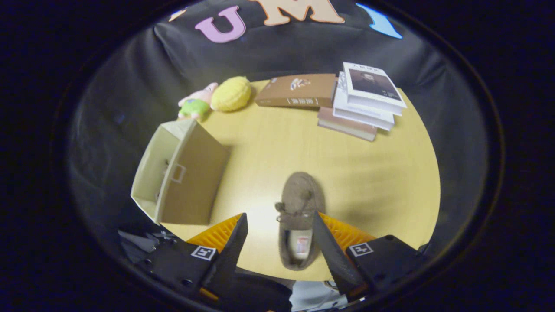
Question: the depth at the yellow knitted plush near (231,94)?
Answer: 430 mm

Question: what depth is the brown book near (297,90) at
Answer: 395 mm

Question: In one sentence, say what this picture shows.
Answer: A wide-angle view shows a gripper over a round table with a shoe, a box, books and soft toy-like items on it.

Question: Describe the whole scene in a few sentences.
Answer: A round, light-coloured table holds a brown shoe, an open beige box, a stack of books, a flat brown item and some soft, colourful objects. Two black and orange gripper fingers reach in from the bottom edge. Behind the table is a dark surface with large colourful letters at the top.

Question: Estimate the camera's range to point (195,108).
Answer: 490 mm

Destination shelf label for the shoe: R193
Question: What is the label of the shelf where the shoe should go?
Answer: R193

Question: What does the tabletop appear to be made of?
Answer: Light-coloured wood or wood laminate

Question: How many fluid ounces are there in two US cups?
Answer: Two US cups equal 16 US fluid ounces.

